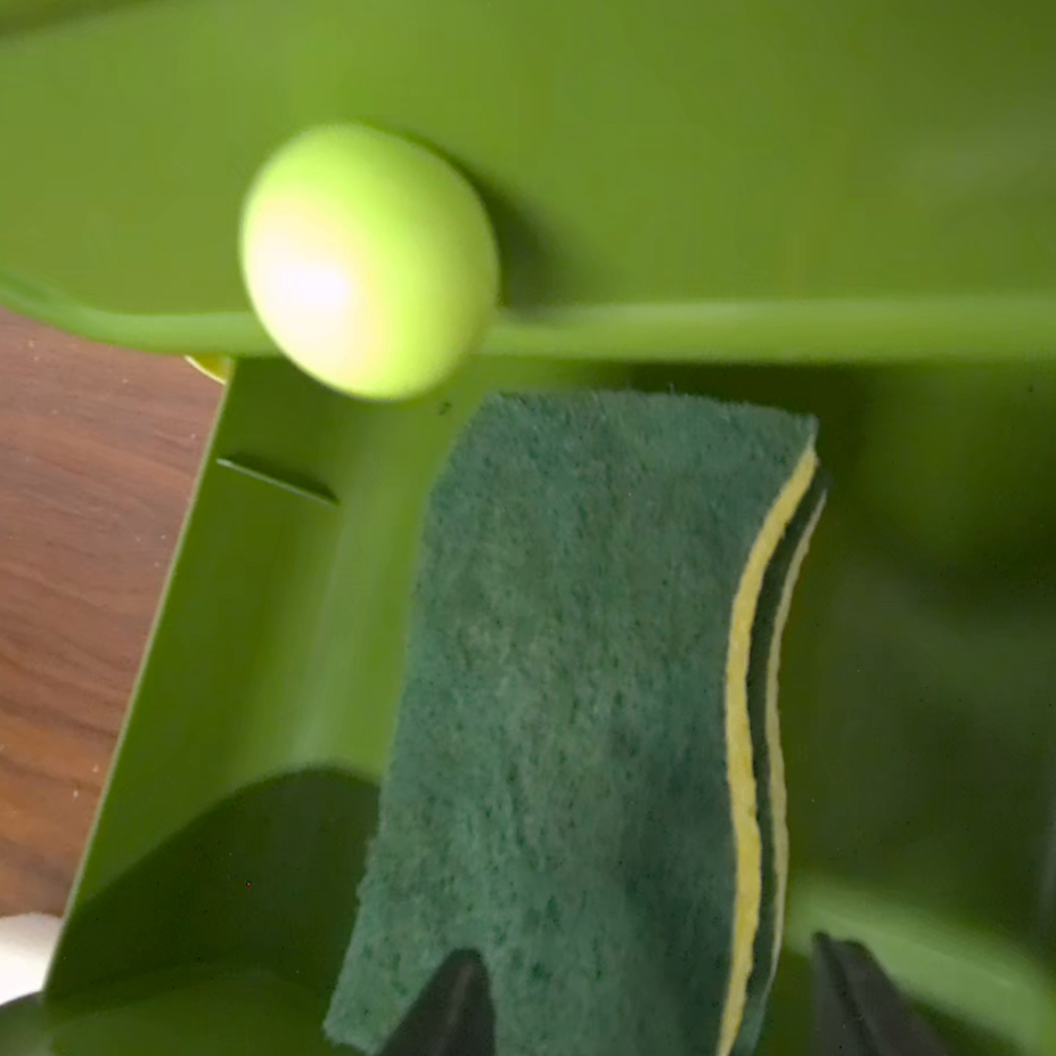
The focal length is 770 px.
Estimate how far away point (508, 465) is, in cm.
14.8
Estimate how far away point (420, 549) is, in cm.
15.1
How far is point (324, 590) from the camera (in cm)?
19.9
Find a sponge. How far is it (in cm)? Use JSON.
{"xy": [564, 721], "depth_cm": 13.3}
